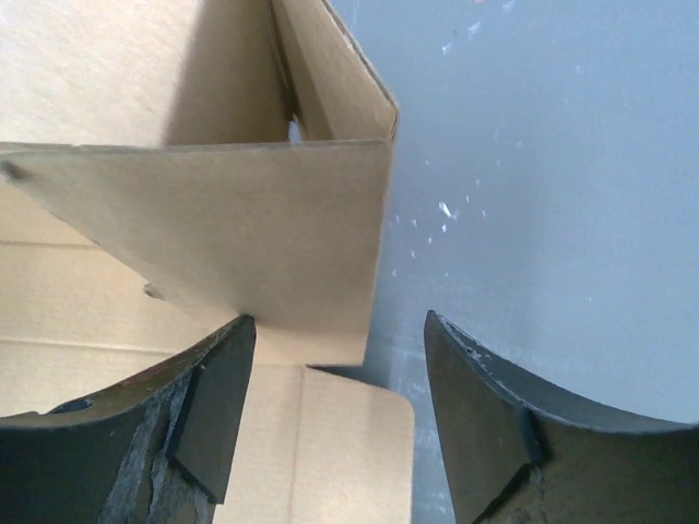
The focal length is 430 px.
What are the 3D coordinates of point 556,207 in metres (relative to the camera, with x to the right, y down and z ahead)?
(0.124, -0.035, 0.255)

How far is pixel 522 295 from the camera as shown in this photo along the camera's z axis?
248 millimetres

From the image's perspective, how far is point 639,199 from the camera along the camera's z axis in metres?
0.254

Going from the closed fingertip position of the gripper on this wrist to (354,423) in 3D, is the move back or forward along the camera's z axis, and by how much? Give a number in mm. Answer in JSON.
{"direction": "forward", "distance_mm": 79}

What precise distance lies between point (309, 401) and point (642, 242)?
0.704ft

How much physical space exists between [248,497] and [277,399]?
2.11 inches

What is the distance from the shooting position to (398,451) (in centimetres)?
22.6

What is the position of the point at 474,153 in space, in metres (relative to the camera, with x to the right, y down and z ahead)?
(0.076, -0.069, 0.260)

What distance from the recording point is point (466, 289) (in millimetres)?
249

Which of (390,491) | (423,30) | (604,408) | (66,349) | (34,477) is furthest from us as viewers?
(423,30)

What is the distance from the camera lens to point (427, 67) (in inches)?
10.59

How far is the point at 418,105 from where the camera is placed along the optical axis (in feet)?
0.871

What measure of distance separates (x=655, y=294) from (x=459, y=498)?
0.209 metres

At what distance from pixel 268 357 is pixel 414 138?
0.511 feet

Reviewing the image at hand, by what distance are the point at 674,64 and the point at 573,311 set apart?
17.1cm

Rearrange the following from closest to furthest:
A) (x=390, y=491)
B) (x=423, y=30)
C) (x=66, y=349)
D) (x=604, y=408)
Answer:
(x=604, y=408), (x=390, y=491), (x=66, y=349), (x=423, y=30)

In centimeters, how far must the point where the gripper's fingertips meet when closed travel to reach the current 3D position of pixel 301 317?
1.6

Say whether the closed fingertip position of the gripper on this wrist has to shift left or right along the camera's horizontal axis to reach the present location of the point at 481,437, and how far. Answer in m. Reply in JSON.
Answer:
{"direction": "right", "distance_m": 0.032}

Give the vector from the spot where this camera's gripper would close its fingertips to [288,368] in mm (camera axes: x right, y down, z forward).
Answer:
(-30, 36, 86)

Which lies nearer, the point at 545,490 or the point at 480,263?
the point at 545,490

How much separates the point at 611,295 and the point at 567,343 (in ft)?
0.127

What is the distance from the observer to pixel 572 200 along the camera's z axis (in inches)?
10.04

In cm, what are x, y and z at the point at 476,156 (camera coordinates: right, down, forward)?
(7.8, -6.6, 26.0)

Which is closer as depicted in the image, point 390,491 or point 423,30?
point 390,491

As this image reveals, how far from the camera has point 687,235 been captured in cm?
25.1

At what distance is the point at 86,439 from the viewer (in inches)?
2.11

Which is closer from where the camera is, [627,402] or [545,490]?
[545,490]
